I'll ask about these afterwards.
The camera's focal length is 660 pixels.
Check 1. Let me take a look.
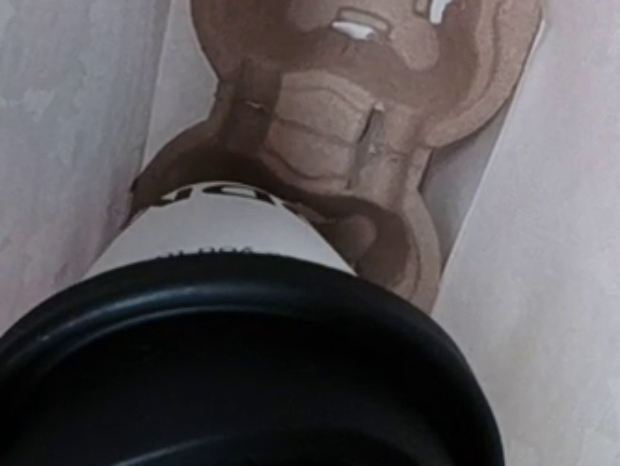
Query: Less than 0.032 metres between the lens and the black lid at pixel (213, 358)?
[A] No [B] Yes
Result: A
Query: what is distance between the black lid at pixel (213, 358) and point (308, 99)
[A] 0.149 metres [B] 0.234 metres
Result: A
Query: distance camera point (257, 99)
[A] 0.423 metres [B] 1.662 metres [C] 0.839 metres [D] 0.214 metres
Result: D
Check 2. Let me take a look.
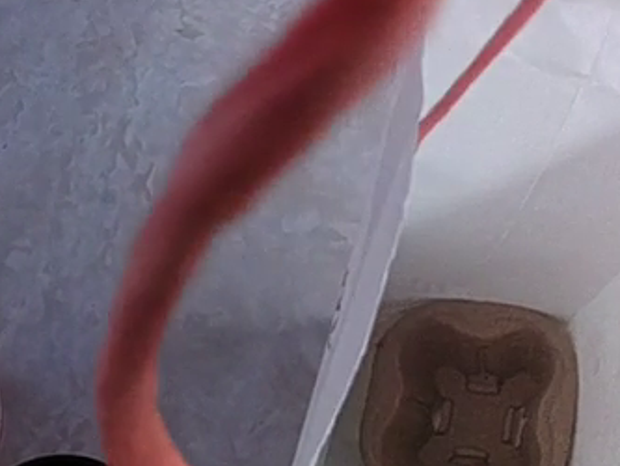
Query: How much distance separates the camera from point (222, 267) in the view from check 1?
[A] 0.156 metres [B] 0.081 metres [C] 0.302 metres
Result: B
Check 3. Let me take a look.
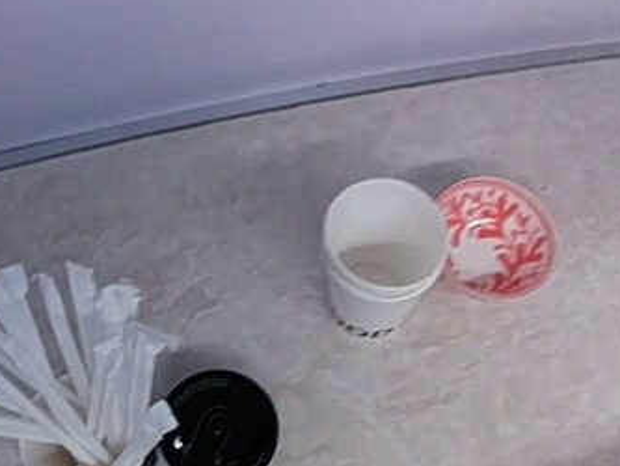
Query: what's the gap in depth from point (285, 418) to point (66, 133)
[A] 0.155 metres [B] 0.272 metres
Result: A
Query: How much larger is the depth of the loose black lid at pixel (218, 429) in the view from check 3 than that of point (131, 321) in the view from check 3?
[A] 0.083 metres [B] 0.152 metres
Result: B
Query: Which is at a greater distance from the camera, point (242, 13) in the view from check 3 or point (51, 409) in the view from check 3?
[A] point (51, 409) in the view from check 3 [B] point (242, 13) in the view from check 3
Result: B
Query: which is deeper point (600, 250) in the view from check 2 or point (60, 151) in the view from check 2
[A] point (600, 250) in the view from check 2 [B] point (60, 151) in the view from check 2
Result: B
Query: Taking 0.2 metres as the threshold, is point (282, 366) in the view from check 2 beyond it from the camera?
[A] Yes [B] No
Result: A
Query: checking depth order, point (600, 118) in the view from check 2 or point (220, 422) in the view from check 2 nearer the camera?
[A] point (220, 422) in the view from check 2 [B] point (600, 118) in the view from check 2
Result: B
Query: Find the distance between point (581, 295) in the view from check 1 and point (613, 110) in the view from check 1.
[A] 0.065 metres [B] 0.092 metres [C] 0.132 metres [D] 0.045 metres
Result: A
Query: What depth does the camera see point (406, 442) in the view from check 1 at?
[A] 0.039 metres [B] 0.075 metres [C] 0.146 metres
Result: B
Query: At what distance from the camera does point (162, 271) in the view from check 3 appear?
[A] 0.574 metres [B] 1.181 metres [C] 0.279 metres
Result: A
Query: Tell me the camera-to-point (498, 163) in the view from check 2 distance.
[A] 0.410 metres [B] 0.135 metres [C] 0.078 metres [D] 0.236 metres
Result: D
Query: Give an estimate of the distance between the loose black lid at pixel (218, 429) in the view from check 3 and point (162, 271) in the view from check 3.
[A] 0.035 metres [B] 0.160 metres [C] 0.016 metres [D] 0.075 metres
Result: B
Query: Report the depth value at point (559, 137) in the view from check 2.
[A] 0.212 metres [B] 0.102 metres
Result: A
